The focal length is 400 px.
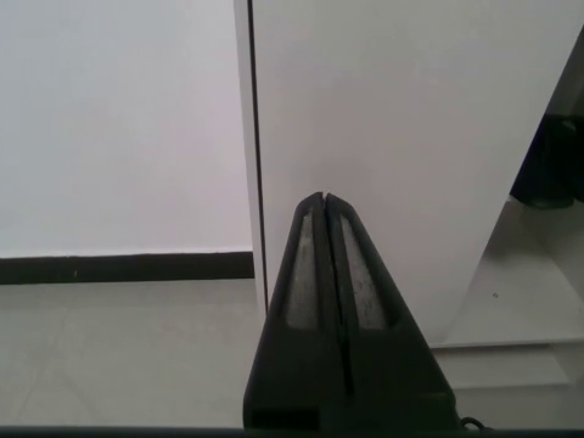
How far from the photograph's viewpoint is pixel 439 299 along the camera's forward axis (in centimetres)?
54.4

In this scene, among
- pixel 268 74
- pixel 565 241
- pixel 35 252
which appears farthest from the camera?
pixel 35 252

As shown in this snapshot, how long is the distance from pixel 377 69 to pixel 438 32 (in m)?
0.055

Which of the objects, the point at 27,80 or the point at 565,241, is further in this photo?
the point at 565,241

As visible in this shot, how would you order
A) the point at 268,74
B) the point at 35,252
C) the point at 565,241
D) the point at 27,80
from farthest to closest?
the point at 35,252, the point at 565,241, the point at 27,80, the point at 268,74

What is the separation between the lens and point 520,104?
36.5cm

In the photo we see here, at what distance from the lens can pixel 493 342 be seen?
2.073 ft

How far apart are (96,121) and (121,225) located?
0.234m

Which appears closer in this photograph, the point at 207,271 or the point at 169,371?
the point at 169,371

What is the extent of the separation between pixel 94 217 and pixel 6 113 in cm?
23.9

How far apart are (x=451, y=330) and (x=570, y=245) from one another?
0.289 metres

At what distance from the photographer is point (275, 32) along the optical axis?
0.311 meters

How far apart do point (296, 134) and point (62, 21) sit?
457 mm

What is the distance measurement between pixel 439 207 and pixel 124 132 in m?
0.544

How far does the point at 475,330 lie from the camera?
0.645 m

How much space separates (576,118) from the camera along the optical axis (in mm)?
605

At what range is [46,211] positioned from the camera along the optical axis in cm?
79.3

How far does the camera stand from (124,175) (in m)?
0.752

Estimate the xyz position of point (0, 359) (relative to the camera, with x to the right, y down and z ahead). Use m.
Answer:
(-0.578, 0.279, 0.771)

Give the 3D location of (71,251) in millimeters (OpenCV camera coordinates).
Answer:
(-485, 71, 860)

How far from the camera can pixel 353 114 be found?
36.1cm

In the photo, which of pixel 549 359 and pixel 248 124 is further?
pixel 549 359

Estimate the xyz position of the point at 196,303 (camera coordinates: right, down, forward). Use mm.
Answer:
(-213, 187, 872)
